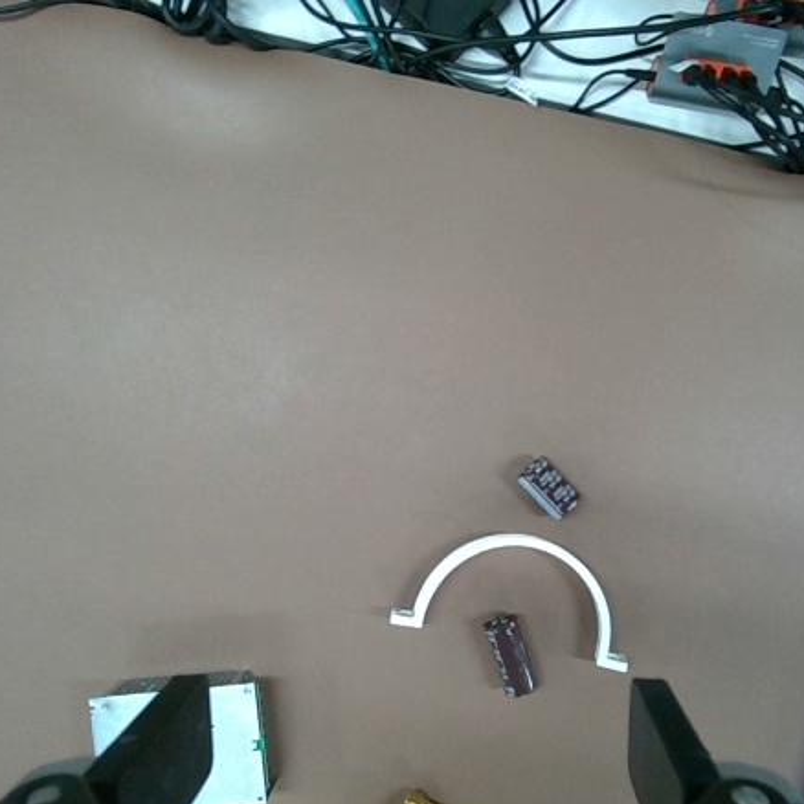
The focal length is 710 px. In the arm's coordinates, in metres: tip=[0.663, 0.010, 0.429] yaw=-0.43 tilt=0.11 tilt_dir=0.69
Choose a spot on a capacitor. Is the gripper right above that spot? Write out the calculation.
Capacitor: pixel (502, 632)
Where the gripper would land: (428, 530)
Gap right in the image ≈ 0.059 m
Gap up in the image ≈ -0.082 m
Image right, in the arm's axes = (cos(yaw), sin(yaw)) = (cos(-0.43), sin(-0.43)) = (0.909, -0.417)
Image up, in the arm's axes = (-sin(yaw), cos(yaw)) = (0.417, 0.909)
Move = gap right × image right + gap up × image up = 0.059 × (0.909, -0.417) + (-0.082) × (0.417, 0.909) = (0.019, -0.099) m
Target = tip + move = (0.663, 0.010) + (0.019, -0.099) = (0.682, -0.089) m
Distance to move = √(0.019² + (-0.099)²) = 0.101 m
Lined up (within 0.02 m)? 0.101 ≥ 0.02, so no
